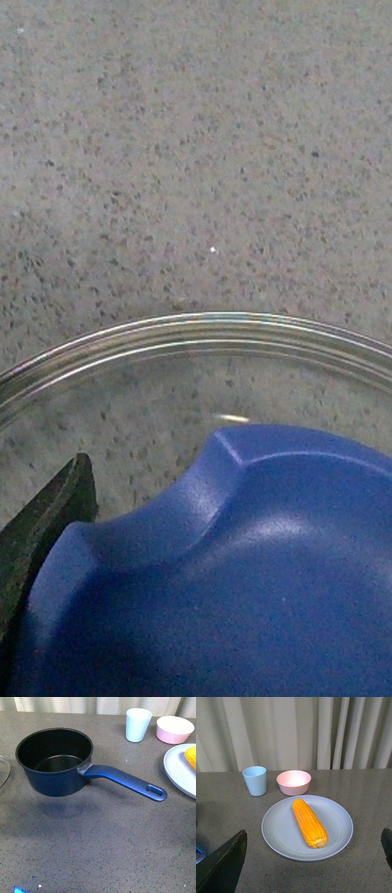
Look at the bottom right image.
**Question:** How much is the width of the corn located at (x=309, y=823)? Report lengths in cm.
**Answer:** Something like 5 cm.

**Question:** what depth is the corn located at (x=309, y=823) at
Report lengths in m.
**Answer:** Approximately 0.37 m.

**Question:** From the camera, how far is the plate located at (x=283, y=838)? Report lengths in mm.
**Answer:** About 388 mm from the camera.

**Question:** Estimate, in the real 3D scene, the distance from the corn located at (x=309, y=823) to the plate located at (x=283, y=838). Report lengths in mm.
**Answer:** ~75 mm

